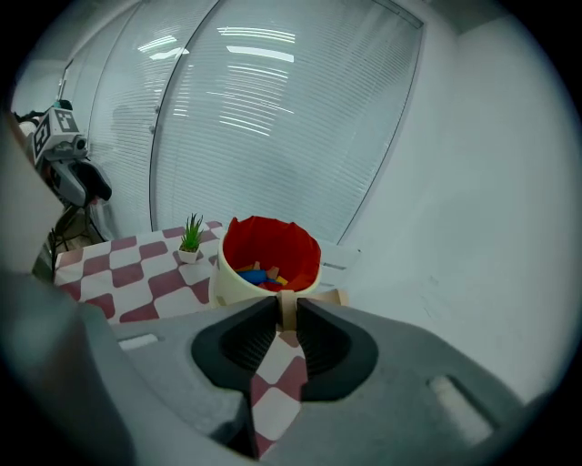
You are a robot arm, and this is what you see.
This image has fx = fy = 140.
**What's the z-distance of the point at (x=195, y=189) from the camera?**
57.1 centimetres

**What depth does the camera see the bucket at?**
15.9 centimetres

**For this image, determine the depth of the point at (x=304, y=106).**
42.7 centimetres

